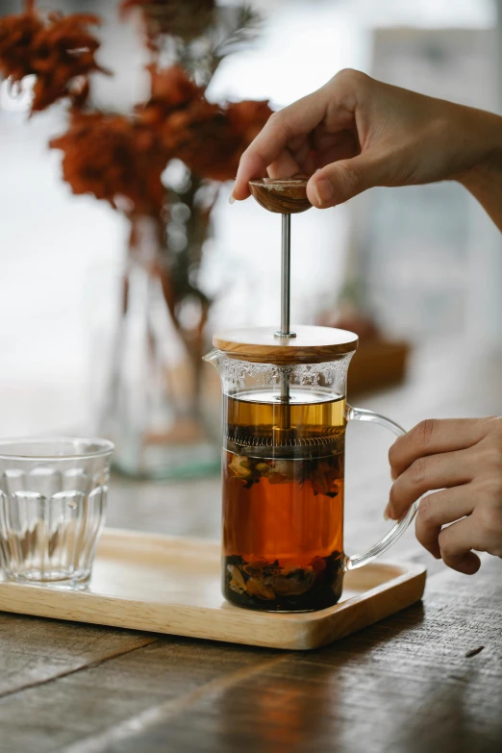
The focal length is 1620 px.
Is the breadth of the glass vase smaller than 5 centimeters? Answer yes or no.

no

Jaw opening for the metal plunger rod at [286, 311]?

approx. 0.5 centimeters

What's the as-the-crow-flies distance from the glass vase at [158, 375] to the wooden lid at [286, 347]?

approx. 71.5 centimeters

Any idea how wide the french press is?

approx. 10.1 centimeters

